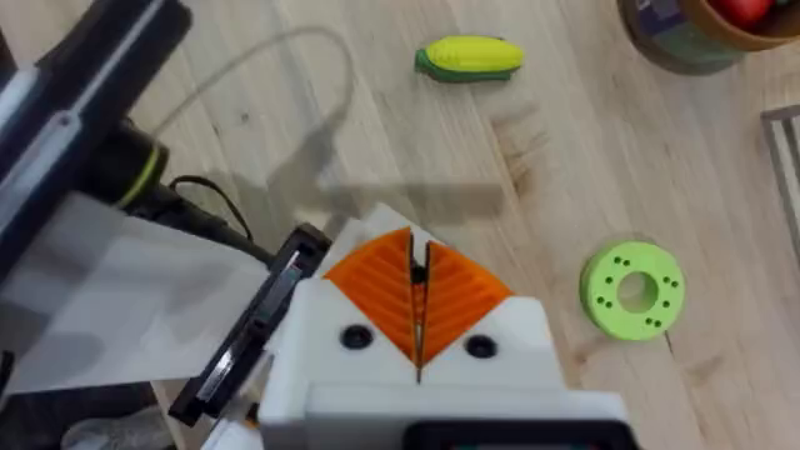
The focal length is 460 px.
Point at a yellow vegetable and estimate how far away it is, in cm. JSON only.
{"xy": [469, 56], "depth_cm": 37.0}
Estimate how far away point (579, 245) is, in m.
0.42
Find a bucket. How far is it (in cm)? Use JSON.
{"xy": [670, 45], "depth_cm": 37.6}
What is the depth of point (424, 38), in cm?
39.8
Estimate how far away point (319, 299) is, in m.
0.13
